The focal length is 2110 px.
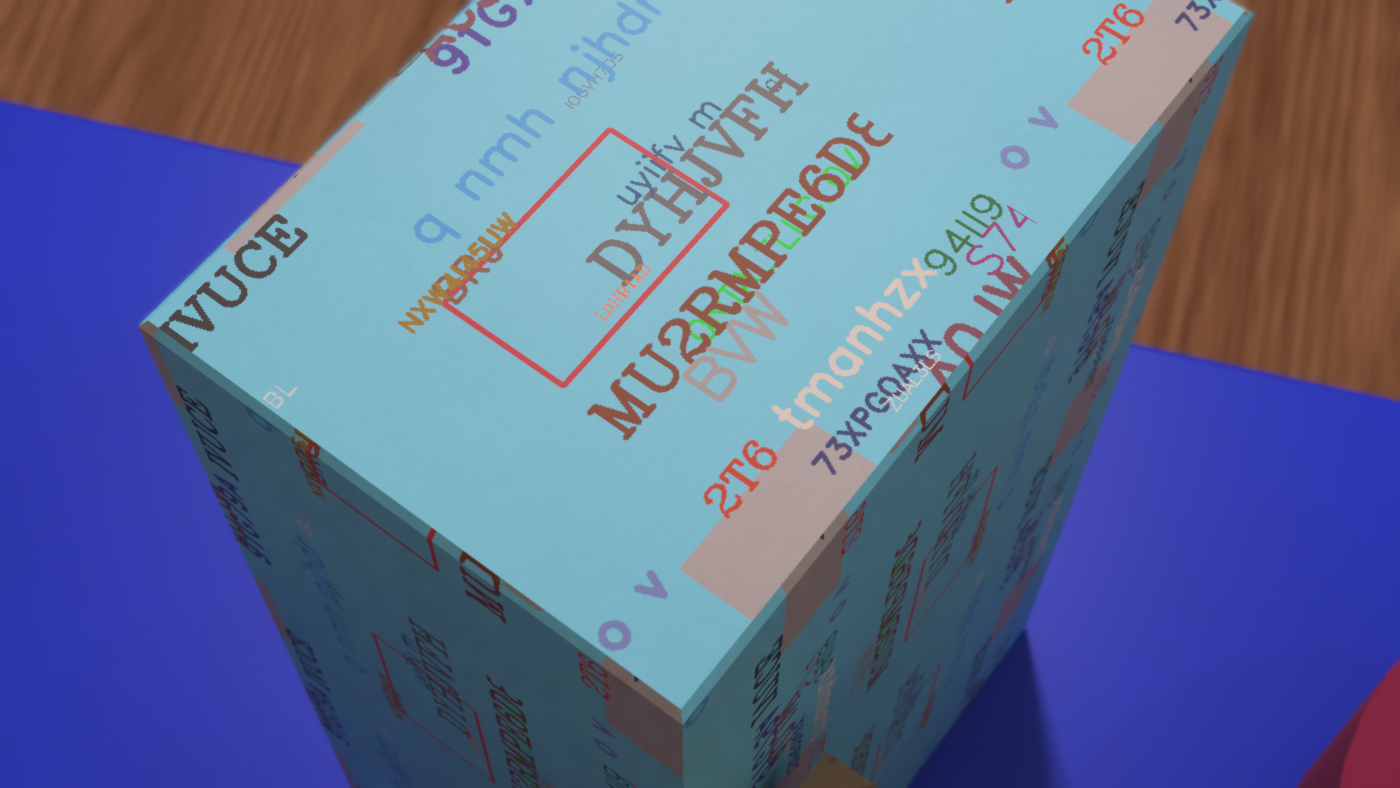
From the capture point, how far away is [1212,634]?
36.1 cm

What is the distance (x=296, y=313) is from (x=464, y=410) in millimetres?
19

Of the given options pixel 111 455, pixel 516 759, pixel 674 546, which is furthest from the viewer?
pixel 111 455

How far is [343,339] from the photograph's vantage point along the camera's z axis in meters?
0.196

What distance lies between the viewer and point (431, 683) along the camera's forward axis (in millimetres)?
230

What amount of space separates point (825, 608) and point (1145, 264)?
0.070 metres

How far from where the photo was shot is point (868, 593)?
21.8 centimetres

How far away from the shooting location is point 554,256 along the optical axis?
20.0cm

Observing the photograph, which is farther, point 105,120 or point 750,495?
point 105,120

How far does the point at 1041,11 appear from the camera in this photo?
214 mm

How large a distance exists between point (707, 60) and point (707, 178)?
1.4 cm

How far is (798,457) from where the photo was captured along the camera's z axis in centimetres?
19.0

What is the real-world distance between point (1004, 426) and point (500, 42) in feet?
0.223

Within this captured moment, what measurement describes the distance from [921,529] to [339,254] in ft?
0.221

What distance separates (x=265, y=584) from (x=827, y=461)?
87mm

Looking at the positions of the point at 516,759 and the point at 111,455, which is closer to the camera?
the point at 516,759

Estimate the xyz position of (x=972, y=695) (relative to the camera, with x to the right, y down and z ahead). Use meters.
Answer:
(0.045, 0.050, 0.353)

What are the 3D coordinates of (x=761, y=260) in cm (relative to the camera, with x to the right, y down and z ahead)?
(0.6, -1.3, 20.0)

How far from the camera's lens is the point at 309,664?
268 mm

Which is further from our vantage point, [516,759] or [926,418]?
[516,759]

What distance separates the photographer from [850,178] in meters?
0.205

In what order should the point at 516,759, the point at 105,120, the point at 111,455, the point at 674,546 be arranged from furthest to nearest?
the point at 105,120, the point at 111,455, the point at 516,759, the point at 674,546

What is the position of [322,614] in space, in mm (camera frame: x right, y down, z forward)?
(-43, 25, 240)
